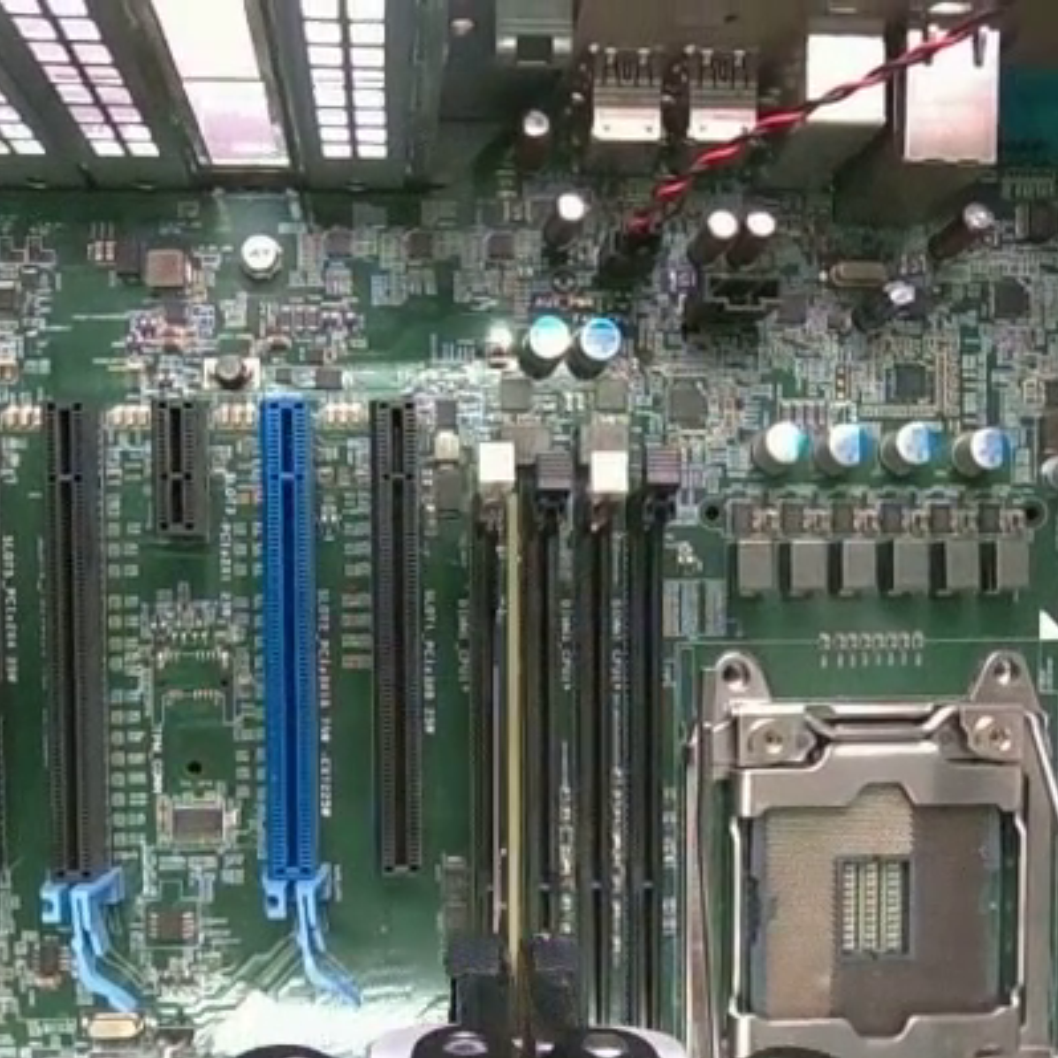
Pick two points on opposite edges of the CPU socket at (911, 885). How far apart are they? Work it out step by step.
Real size ≈ 7.3 cm
Opposite edges: (702, 890), (1052, 883)
Apparent size = √((1052 − 702)² + (890 − 883)²) = 350 px
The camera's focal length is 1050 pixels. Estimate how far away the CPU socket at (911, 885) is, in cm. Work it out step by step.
Depth = focal length × real size / apparent size = 1050 × 7.3 / 350 = 21.9 cm
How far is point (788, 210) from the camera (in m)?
0.207
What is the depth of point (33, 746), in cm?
20.3
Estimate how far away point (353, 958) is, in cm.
20.7
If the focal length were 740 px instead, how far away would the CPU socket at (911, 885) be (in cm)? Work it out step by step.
Depth = focal length × real size / apparent size = 740 × 7.3 / 350 = 15.4 cm
